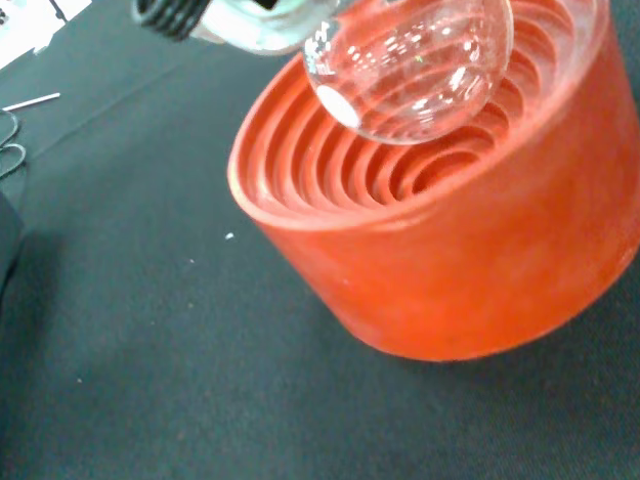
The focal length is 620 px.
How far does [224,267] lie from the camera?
0.23m

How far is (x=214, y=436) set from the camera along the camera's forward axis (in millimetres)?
174

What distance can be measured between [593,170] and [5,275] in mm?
283

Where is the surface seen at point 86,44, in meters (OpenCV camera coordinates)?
(-0.209, -0.175, 0.567)

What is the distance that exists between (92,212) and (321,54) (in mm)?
202

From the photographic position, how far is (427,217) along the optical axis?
0.12m

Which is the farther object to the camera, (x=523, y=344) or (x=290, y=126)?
(x=290, y=126)

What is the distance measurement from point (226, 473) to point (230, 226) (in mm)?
102

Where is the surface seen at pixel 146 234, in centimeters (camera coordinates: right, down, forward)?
(-7.5, -0.2, 27.1)

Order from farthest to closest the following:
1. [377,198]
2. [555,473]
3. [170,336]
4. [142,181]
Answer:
[142,181] → [170,336] → [377,198] → [555,473]

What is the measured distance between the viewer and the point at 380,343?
157 millimetres

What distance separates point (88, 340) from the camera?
23.9 centimetres

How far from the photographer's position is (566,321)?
0.14m

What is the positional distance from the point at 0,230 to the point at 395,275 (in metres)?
0.27

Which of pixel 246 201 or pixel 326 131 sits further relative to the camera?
pixel 326 131

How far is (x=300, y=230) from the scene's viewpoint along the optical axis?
129 mm

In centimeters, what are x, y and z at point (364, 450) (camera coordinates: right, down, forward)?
(1.0, 4.9, 14.6)

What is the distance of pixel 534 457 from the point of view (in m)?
0.13

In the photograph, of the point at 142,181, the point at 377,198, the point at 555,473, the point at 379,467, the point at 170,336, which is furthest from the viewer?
the point at 142,181

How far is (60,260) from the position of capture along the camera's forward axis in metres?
0.30

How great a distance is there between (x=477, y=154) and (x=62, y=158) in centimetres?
30.2

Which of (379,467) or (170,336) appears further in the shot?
(170,336)

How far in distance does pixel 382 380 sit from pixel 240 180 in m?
0.06
